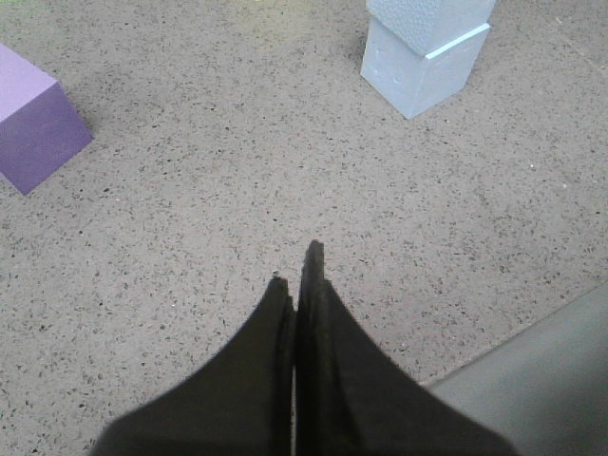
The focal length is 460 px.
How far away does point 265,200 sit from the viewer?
0.317 metres

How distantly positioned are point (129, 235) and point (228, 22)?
213mm

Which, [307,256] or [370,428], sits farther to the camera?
[307,256]

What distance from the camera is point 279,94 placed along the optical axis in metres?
0.366

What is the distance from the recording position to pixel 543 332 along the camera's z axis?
281 millimetres

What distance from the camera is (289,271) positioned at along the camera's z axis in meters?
0.293

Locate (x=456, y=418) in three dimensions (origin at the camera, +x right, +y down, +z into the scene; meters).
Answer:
(0.020, 0.028, 0.062)

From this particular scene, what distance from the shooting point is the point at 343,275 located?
292mm

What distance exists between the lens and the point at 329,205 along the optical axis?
0.317m

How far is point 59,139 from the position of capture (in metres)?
0.312

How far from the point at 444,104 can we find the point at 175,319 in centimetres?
25.3

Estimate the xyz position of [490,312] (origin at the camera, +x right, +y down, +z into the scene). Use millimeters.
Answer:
(112, 64, 283)

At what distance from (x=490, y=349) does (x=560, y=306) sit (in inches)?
2.14

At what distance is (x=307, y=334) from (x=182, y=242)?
0.218m

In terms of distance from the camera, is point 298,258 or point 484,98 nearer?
point 298,258

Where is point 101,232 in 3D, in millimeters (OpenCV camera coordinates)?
(-131, 16, 302)

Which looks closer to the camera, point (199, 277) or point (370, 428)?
point (370, 428)

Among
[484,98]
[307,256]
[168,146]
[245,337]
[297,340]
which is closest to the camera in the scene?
[245,337]

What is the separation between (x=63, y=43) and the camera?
15.28 inches

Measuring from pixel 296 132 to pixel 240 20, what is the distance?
0.133m

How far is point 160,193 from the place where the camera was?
1.043ft

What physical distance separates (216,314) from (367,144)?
16.2cm

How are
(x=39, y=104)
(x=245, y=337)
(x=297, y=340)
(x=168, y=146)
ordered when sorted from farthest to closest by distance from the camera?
1. (x=168, y=146)
2. (x=39, y=104)
3. (x=297, y=340)
4. (x=245, y=337)
